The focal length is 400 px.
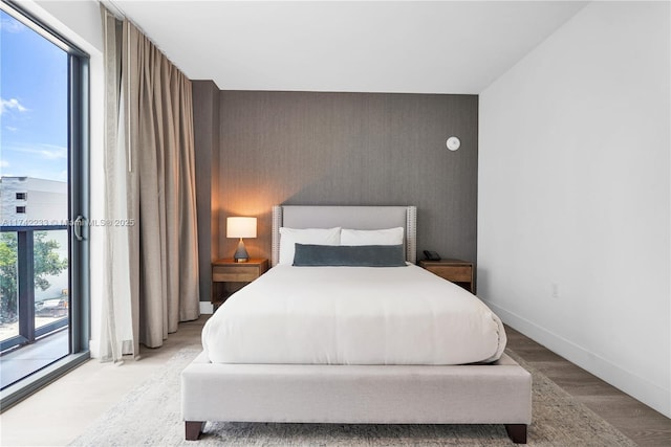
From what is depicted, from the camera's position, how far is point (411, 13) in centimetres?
284

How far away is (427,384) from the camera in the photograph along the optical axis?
6.10ft

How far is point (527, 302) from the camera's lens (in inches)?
141

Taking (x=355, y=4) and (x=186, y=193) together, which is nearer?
(x=355, y=4)

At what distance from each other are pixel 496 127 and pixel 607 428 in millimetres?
3039

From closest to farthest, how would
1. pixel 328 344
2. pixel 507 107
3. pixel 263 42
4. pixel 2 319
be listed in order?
pixel 328 344 → pixel 2 319 → pixel 263 42 → pixel 507 107

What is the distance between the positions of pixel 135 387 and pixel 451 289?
2.02 m

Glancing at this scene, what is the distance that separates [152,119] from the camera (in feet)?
10.7

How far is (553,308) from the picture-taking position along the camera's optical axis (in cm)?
319

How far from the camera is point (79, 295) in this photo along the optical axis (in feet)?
9.64

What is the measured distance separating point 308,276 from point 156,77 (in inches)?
85.7

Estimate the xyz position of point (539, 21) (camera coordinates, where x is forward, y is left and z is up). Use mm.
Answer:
(2967, -1526, 1514)

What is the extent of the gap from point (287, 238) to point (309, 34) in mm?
1961

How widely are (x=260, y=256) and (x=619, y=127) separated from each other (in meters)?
3.51

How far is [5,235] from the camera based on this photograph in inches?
93.3

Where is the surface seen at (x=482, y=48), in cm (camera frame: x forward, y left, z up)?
(342, -127, 151)

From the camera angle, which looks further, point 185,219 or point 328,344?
point 185,219

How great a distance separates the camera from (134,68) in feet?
9.99

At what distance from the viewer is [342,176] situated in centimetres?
460

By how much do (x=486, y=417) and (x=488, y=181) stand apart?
3052mm

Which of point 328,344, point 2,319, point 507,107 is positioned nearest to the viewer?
point 328,344

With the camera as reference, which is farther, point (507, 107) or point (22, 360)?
point (507, 107)

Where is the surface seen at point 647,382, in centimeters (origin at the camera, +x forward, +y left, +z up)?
(225, -177, -91)
